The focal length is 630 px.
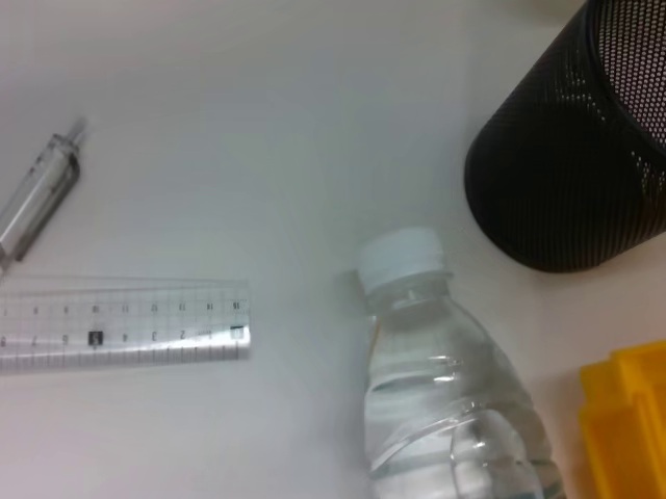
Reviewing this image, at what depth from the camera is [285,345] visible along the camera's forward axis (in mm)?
244

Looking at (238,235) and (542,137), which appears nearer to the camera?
(542,137)

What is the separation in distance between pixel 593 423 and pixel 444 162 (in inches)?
4.84

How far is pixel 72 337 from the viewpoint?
23.2 centimetres

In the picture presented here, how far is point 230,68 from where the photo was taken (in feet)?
0.904

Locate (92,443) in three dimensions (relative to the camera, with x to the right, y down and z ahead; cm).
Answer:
(-8.7, 6.8, 22.3)

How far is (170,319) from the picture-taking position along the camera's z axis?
24.0 cm

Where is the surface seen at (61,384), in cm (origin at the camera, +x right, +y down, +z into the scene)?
(-9.9, 4.8, 22.7)

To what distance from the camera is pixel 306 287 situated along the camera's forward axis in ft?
0.828

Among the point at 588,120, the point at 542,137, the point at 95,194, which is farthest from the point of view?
the point at 95,194

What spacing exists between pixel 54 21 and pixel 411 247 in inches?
7.13

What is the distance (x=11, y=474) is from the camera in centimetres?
21.7

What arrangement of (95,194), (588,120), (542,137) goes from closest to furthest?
1. (588,120)
2. (542,137)
3. (95,194)

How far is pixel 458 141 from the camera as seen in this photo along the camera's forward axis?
0.283 metres

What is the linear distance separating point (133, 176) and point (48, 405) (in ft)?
0.302

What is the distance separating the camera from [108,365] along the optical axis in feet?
0.760

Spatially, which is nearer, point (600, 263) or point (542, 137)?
point (542, 137)

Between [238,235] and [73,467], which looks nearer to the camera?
[73,467]

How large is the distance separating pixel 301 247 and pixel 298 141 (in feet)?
0.157

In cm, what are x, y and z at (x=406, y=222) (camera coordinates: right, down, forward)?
(2.8, -1.2, 26.8)

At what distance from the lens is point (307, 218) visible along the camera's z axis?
0.261 meters

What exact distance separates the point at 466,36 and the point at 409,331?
157 mm

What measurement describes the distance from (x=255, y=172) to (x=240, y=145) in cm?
1.4
